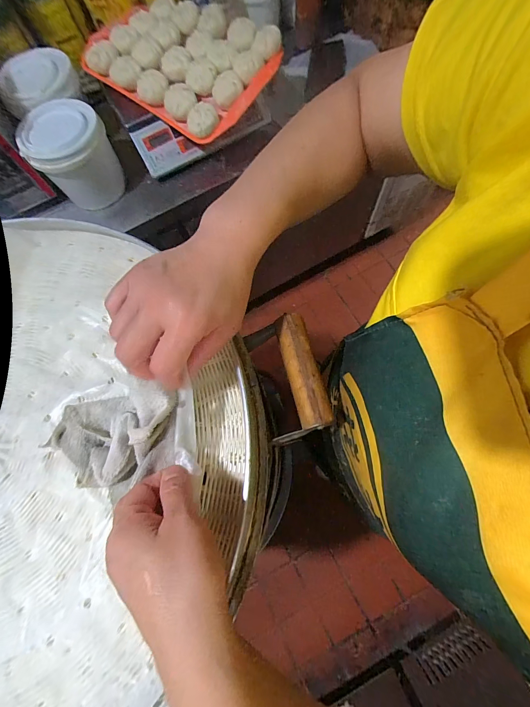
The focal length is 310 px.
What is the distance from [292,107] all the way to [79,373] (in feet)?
2.835

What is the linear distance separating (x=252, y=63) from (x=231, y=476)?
0.820 metres

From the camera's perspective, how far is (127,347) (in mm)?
221

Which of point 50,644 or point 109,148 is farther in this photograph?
point 109,148

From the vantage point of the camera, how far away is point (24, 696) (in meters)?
0.231

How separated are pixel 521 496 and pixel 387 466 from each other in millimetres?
88

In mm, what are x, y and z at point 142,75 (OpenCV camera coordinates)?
(-259, -589, 657)

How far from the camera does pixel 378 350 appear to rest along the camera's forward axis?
241 mm

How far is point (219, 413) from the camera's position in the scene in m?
0.295

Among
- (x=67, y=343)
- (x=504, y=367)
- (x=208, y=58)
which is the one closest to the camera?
(x=504, y=367)

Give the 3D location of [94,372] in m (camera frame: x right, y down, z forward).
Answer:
(-0.174, 0.019, 0.316)

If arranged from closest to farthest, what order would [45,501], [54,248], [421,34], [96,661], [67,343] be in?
[421,34], [96,661], [45,501], [67,343], [54,248]

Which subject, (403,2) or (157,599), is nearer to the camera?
(157,599)

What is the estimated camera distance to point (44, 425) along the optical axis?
298mm

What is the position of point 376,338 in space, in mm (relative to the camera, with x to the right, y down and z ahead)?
(87, -11, 242)

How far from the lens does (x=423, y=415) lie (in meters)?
0.212

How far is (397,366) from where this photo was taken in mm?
226

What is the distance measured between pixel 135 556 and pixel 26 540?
0.557ft

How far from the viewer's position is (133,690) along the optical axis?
0.228 metres

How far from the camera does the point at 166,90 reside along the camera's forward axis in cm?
65.2

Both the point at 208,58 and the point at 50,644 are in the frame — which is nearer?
the point at 50,644

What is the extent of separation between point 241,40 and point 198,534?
0.917 meters

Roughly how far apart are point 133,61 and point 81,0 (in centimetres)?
21.4
